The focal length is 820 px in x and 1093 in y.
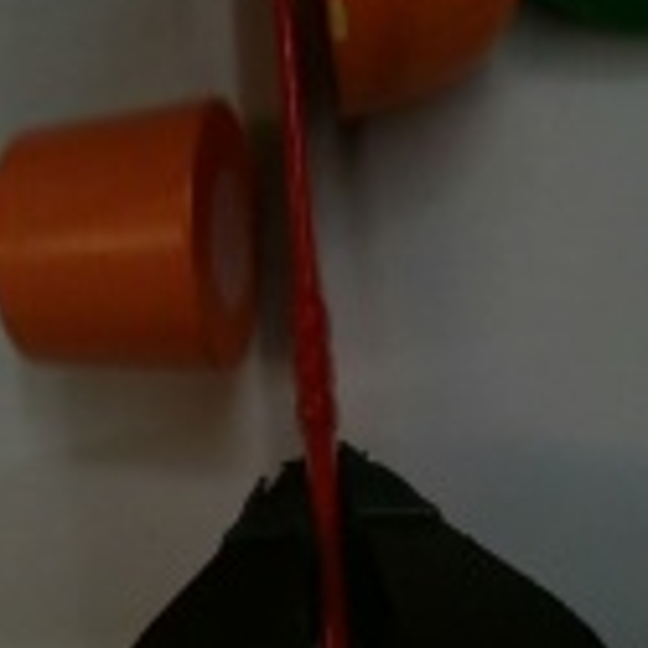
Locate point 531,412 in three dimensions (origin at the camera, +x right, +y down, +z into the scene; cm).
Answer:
(3.8, 1.2, 15.1)

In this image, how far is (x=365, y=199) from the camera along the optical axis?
0.524ft

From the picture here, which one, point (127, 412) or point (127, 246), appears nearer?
point (127, 246)

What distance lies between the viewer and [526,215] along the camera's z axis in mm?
155

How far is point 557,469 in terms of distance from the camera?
0.15m

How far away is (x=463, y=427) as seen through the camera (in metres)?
0.15

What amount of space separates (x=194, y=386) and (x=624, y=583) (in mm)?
85

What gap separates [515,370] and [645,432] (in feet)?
0.08

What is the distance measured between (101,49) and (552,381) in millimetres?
104

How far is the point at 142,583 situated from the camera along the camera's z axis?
159 millimetres

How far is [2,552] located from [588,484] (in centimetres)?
11.7

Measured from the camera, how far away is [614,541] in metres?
0.15

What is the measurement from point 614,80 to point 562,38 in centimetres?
1.1

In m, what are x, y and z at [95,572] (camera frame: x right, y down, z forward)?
(-0.046, 0.038, 0.161)

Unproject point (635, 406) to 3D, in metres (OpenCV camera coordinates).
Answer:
(0.056, 0.011, 0.149)

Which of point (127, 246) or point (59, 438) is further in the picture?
point (59, 438)

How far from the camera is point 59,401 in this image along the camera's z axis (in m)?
0.17

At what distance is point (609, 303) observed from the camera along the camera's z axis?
15.1 centimetres

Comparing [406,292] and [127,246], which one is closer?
[127,246]

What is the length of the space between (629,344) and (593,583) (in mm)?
33

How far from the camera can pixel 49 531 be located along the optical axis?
16.4 centimetres
